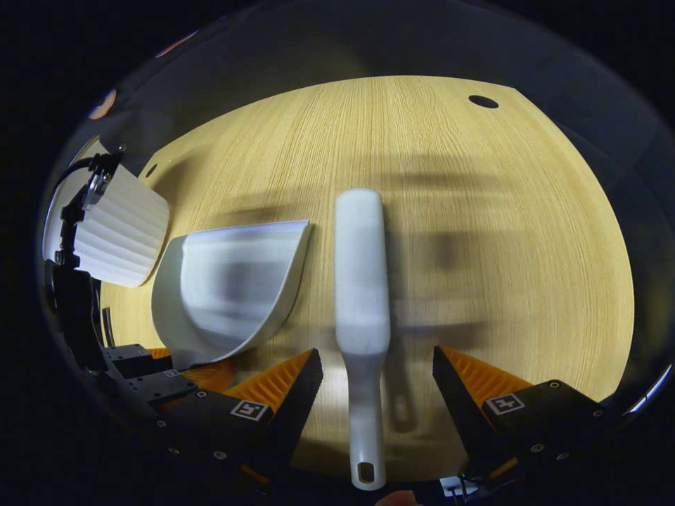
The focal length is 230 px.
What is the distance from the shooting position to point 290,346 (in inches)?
7.39

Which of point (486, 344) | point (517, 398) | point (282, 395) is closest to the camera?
point (517, 398)

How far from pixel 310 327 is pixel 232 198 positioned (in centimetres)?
21.5

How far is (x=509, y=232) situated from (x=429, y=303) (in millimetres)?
116

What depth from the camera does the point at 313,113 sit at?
1.027 ft

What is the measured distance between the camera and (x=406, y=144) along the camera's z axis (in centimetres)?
24.1

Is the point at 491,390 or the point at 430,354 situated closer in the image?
the point at 491,390

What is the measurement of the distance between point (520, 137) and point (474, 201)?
7.60 inches

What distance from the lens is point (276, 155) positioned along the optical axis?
28.4cm

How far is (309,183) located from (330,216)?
0.059 m

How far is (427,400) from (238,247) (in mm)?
255

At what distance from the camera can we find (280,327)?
19.6 cm

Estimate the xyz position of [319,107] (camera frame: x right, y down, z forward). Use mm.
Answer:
(-43, -289, 319)

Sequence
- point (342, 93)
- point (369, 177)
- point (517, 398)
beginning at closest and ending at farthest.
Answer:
point (517, 398), point (369, 177), point (342, 93)

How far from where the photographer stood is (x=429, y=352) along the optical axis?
156mm

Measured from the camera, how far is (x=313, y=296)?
19.6cm

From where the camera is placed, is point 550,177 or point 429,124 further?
point 429,124

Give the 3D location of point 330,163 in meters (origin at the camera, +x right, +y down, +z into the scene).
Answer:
(-0.011, -0.123, 0.253)

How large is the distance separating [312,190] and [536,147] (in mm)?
333

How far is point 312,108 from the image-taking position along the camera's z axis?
32.3cm

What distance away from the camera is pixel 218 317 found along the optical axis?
22.1 centimetres

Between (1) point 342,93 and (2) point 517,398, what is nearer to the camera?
(2) point 517,398

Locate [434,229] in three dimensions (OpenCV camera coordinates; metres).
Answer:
(0.090, -0.025, 0.193)
